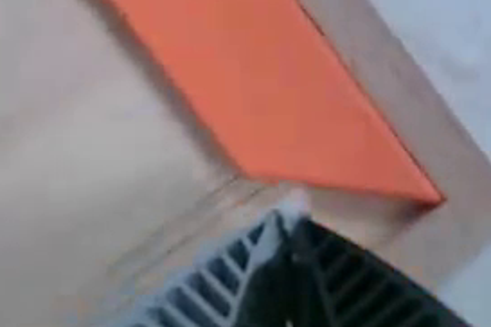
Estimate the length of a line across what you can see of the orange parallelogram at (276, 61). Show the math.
Actual span ≈ 2.7 cm
Endpoints: (198, 122), (319, 28)
Span in pixels = √((319 − 198)² + (122 − 28)²) = 153 px
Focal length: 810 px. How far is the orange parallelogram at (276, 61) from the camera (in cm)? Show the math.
Depth = focal length × actual span / span in pixels = 810 × 2.7 / 153 = 14.3 cm
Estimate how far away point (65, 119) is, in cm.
14.5
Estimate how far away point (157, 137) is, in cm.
14.5
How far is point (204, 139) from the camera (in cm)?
14.5
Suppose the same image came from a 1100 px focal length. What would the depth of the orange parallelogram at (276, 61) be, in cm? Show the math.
Depth = focal length × actual span / span in pixels = 1100 × 2.7 / 153 = 19.4 cm
